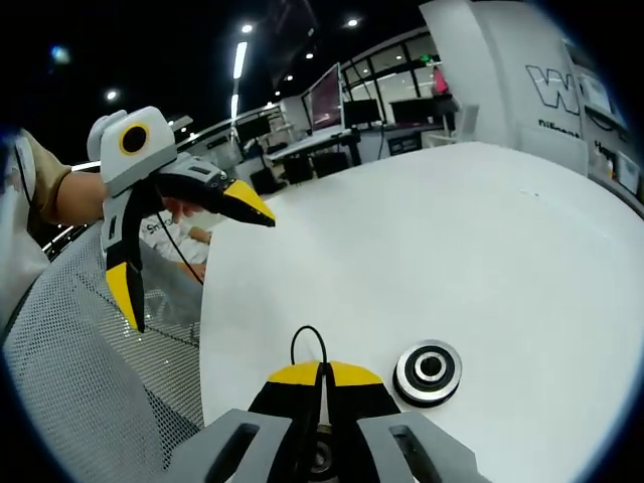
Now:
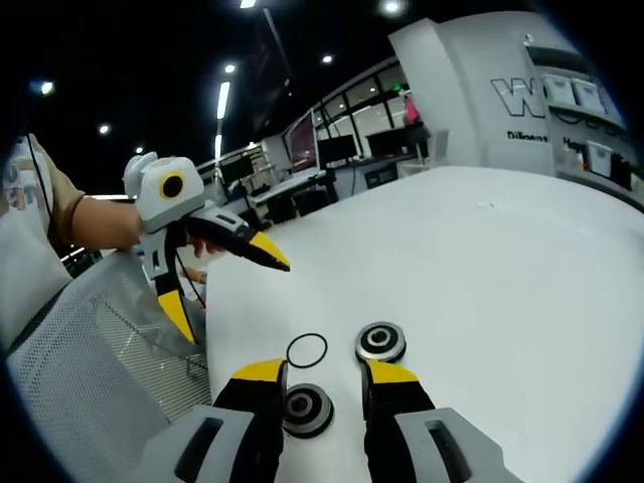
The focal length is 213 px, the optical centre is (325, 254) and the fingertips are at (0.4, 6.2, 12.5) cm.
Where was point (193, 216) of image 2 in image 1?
[163, 172]
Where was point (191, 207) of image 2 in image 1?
[160, 162]
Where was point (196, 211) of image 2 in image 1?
[166, 166]
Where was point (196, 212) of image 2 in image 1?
[166, 167]
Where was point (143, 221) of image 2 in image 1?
[107, 184]
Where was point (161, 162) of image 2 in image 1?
[128, 115]
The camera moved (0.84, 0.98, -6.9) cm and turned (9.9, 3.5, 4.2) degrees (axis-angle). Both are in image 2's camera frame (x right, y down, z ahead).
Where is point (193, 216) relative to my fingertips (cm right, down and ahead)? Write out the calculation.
In image 1: (163, 172)
Lens distortion: too large to triangulate
Depth ≈ 19.5 cm
Right of the camera ≈ -14.1 cm
Down from the camera ≈ -4.0 cm
From the fingertips = (right, down, depth) - fingertips = (-14.1, -4.0, 19.5) - (0.4, 6.2, 12.5) = (-14.5, -10.2, 7.0) cm
Between the fingers? no
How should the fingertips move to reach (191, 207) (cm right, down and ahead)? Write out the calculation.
In image 1: (160, 162)
Lens distortion: too large to triangulate
Depth ≈ 19.0 cm
Right of the camera ≈ -14.2 cm
Down from the camera ≈ -4.9 cm
From the fingertips = (right, down, depth) - fingertips = (-14.2, -4.9, 19.0) - (0.4, 6.2, 12.5) = (-14.6, -11.1, 6.5) cm
Between the fingers? no
